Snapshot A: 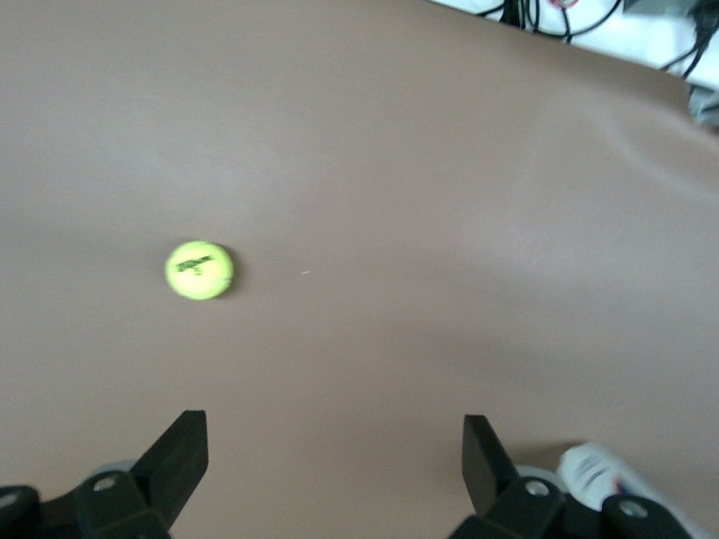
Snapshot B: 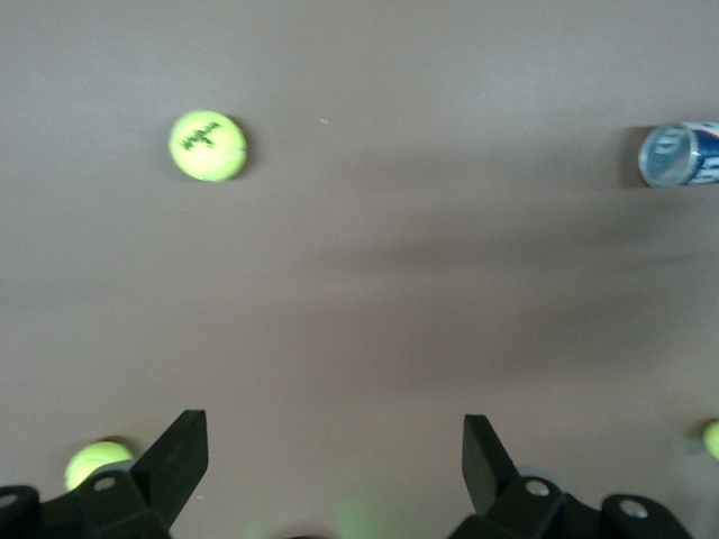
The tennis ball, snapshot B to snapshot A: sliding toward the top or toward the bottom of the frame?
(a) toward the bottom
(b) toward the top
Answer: (a) toward the bottom
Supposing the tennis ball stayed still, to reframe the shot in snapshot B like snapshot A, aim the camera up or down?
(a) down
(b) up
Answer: (b) up
